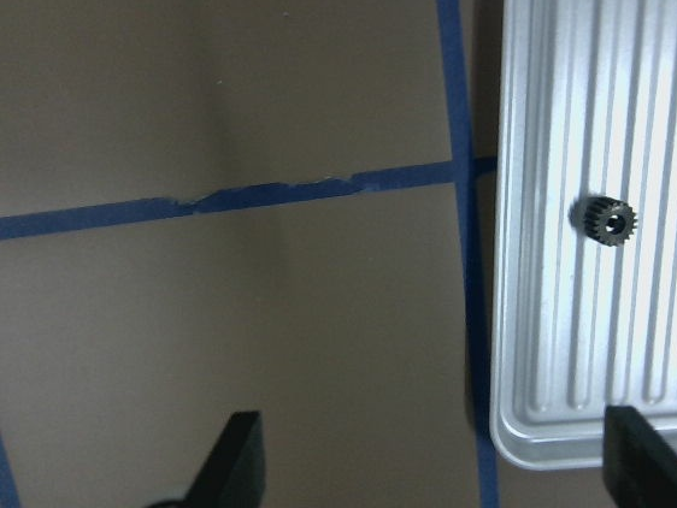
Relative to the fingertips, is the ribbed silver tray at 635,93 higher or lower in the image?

higher

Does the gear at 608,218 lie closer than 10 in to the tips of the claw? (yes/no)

yes

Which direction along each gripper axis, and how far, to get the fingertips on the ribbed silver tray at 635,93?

3.9 in right, 4.1 in up, 4.2 in forward

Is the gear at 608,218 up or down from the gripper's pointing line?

up

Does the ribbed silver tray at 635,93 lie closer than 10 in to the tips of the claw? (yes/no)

yes

